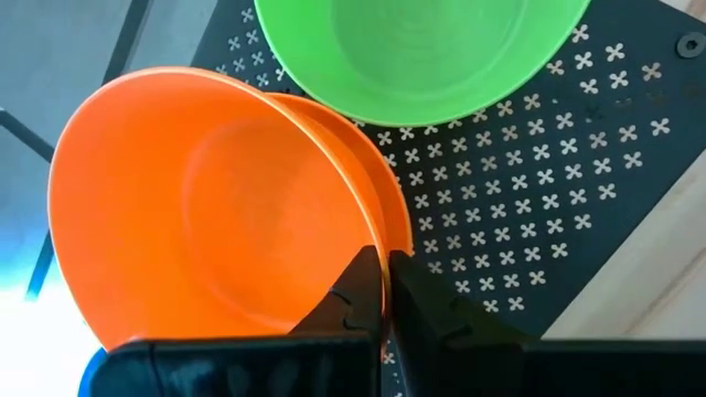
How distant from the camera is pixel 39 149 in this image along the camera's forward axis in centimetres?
159.2

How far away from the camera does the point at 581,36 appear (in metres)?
0.148

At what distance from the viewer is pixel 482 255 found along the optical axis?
17.0 cm

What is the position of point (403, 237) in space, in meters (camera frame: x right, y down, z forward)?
(0.017, 0.013, 0.129)

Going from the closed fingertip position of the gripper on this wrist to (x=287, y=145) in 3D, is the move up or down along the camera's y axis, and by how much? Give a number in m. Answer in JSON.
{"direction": "up", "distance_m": 0.040}

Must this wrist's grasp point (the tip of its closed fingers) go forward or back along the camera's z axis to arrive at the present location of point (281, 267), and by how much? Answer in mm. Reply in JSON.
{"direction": "forward", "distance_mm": 35}

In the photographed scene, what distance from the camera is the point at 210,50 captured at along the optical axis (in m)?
0.192

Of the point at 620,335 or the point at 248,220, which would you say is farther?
the point at 620,335

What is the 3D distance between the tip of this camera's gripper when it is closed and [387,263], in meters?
0.014

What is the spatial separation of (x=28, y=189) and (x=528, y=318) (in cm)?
218.7

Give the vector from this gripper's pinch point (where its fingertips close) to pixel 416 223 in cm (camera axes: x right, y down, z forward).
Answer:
(2.0, -0.8, 6.7)

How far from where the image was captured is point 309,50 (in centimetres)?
14.9

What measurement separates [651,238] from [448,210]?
0.730 feet

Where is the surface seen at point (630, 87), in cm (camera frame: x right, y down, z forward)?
(11.4, -4.7, 14.6)

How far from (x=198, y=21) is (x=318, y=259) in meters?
1.438

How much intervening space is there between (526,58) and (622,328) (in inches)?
11.23

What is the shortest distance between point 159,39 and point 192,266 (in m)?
1.509

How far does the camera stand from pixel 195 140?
0.134 metres

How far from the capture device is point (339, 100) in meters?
0.137

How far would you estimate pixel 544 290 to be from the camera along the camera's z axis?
16.5cm

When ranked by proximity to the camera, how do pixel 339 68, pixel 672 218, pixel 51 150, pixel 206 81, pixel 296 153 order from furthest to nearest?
pixel 51 150, pixel 672 218, pixel 339 68, pixel 296 153, pixel 206 81

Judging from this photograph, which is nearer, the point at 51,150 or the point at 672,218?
the point at 672,218

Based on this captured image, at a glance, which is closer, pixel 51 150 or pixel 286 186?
pixel 286 186

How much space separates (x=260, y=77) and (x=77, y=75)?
1.758 meters

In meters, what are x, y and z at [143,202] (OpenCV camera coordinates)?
(-0.082, 0.000, 0.137)

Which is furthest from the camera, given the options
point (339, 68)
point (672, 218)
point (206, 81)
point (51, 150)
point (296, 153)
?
point (51, 150)

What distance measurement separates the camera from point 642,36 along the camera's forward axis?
14.3cm
